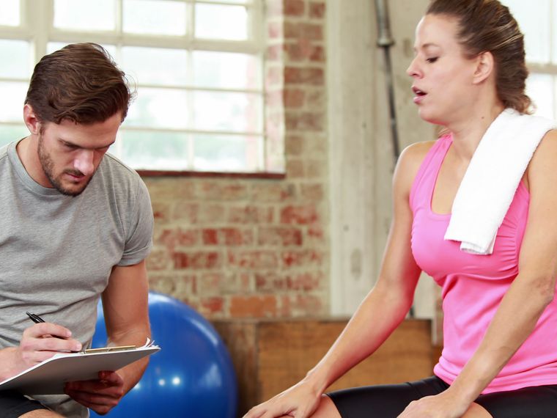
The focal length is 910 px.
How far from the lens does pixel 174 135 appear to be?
4.22m

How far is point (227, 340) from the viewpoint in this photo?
3.86 metres

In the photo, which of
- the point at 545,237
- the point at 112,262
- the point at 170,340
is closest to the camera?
the point at 545,237

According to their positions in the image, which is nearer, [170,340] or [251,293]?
[170,340]

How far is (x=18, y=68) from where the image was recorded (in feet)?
13.0

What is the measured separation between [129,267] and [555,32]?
11.8ft

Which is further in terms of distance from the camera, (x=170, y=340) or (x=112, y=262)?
(x=170, y=340)

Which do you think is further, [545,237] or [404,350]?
[404,350]

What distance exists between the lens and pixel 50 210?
6.37ft

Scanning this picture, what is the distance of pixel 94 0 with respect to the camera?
13.4 ft

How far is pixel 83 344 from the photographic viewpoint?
2.02 meters

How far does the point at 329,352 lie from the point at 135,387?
134 centimetres

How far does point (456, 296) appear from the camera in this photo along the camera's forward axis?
6.13 feet

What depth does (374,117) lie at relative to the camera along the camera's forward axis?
435 cm

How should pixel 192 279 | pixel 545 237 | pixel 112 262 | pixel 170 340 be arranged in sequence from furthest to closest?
pixel 192 279 → pixel 170 340 → pixel 112 262 → pixel 545 237

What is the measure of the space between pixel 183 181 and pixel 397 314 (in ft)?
7.35

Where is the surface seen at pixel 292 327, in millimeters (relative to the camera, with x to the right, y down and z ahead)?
(58, 482, 3714)

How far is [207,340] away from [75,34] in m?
1.55

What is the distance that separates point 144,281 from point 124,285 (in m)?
0.06

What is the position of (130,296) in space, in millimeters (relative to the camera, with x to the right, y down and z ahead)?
(-349, 206, 2140)

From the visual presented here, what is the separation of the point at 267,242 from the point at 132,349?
2548 mm

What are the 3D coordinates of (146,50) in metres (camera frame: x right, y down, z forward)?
(-0.61, -0.73, 4.19)

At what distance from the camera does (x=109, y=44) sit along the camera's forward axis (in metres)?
4.11
